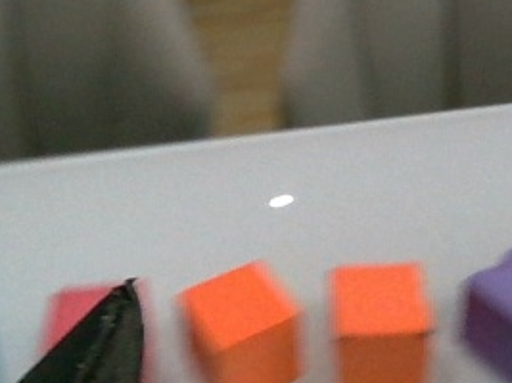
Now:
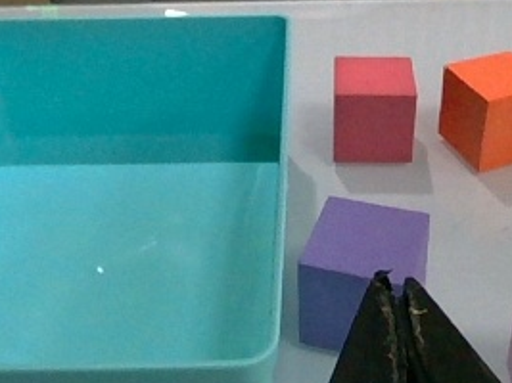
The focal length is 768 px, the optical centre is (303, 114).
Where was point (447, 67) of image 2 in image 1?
[187, 294]
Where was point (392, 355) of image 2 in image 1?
on the gripper
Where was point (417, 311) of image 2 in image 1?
on the gripper
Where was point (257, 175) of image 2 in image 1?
out of view
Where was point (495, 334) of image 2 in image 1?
out of view
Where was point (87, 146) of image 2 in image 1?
out of view
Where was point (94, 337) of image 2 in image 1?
out of view
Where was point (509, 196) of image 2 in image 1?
out of view
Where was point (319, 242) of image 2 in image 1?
out of view
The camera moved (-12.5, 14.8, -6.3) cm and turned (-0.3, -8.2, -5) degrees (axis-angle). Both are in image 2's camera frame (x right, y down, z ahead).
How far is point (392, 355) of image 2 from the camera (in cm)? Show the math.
Match in image 1: it moves with the camera, so can't triangulate
Depth by eye ~ 8.2 cm
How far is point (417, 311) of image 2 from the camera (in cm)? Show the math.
Match in image 1: it moves with the camera, so can't triangulate
Depth by eye ~ 9.0 cm
